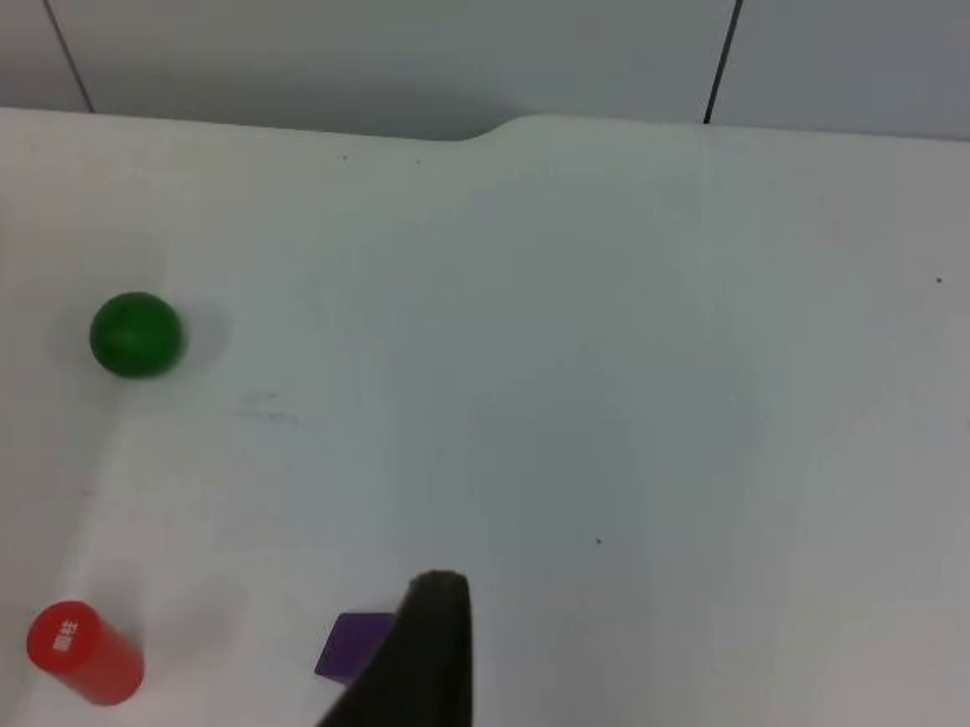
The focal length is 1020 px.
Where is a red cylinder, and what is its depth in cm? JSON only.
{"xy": [82, 652], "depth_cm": 40.5}
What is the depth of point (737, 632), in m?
0.475
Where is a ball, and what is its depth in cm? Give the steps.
Pixel: (134, 335)
Endpoints: (137, 292), (137, 379)
Span in the image = 379 - 292 = 87 px
True span ≈ 4.4 cm
Depth = focal length * true span / span in the image = 1020 * 4.4 / 87 = 51.6 cm
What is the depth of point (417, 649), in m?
0.094
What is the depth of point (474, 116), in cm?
65.9
